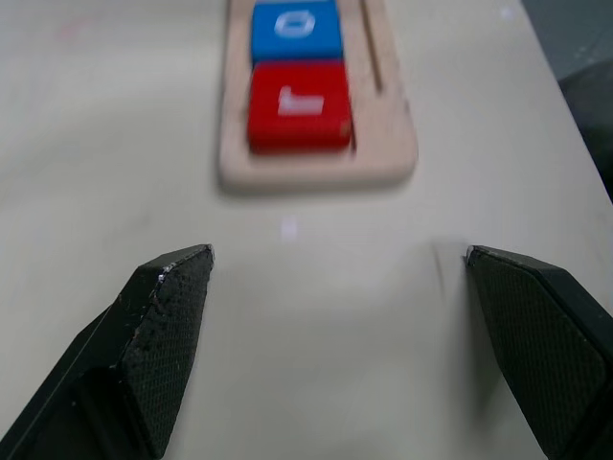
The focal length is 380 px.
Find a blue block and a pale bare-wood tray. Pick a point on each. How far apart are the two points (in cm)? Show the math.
Blue block: at (292, 31), depth ≈ 13.6 cm
Pale bare-wood tray: at (379, 155), depth ≈ 12.5 cm
Offset in the image plane ≈ 5.6 cm
Depth offset = 13.6 - 12.5 = 1.1 cm
Total distance = sqrt(offset in the image plane^2 + depth offset^2) = sqrt(5.6^2 + 1.1^2) = 5.7 cm
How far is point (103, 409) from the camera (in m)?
0.06
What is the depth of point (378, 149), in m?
0.13
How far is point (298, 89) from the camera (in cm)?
12.4
